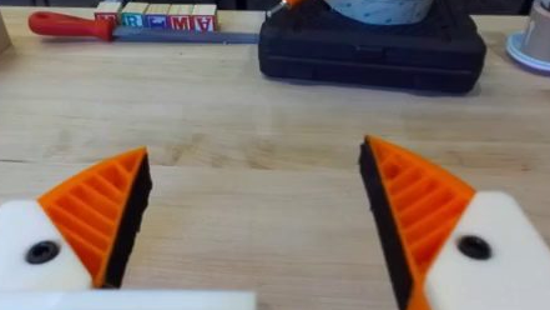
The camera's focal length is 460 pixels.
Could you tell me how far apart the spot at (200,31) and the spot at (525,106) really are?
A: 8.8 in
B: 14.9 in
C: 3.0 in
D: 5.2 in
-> B
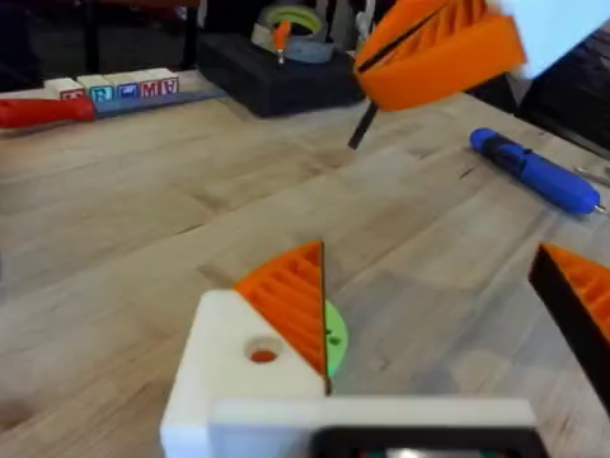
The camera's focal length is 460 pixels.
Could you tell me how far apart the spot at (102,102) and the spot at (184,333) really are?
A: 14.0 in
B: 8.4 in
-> A
